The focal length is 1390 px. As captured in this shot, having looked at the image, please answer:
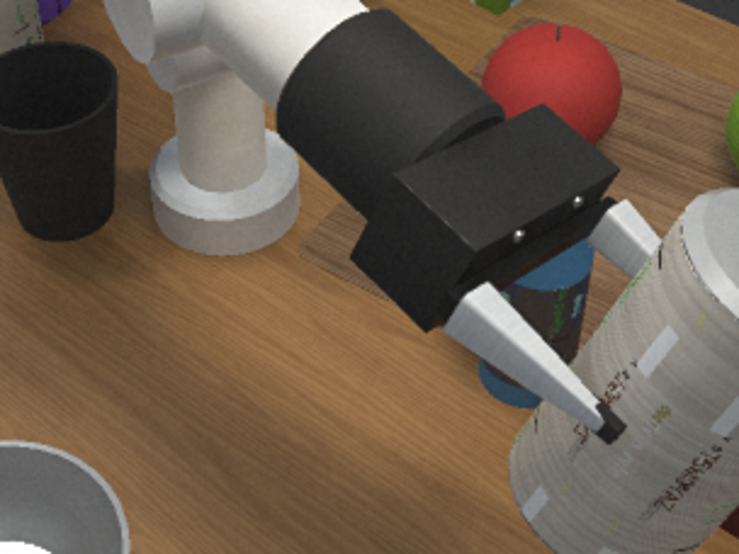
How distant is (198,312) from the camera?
2.414 ft

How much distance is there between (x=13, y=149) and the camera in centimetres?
71.0

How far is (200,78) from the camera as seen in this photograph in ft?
2.242

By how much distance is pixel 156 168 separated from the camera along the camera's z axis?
763mm
